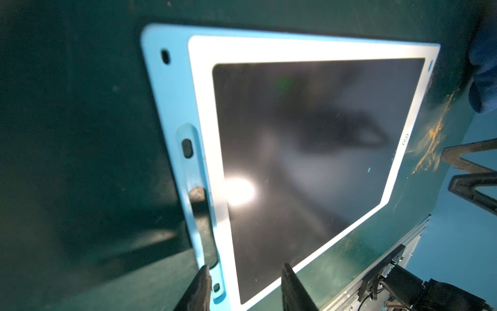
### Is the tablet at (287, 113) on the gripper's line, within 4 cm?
no

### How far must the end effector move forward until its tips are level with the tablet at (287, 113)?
approx. 4.6 cm

